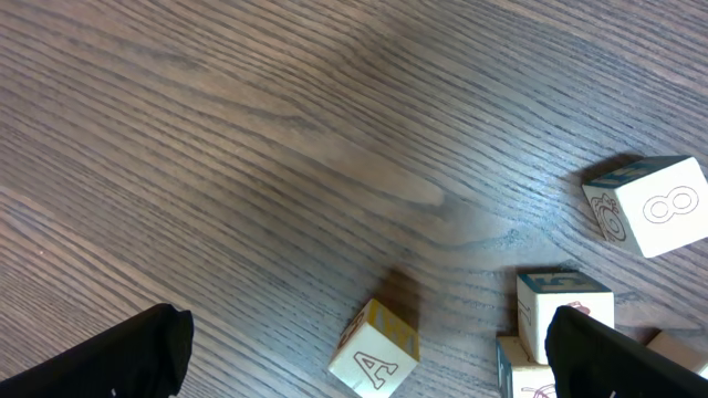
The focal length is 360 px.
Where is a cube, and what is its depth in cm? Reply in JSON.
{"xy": [649, 208], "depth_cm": 13.7}
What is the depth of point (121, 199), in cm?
20.7
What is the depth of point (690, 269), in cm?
16.4
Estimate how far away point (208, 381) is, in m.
0.208
